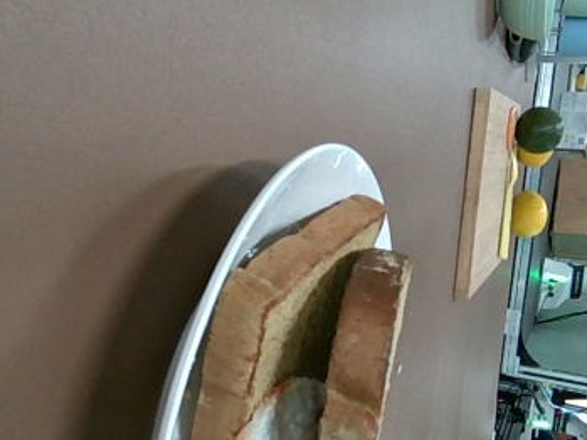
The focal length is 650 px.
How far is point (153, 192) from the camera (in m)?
0.201
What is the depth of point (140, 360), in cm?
20.5
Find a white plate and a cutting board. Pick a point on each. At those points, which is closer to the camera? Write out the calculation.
White plate: at (325, 175), depth ≈ 24.7 cm
Cutting board: at (490, 158), depth ≈ 75.4 cm
Compare the depths: 24.7 < 75.4
Answer: white plate
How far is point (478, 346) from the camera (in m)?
1.002
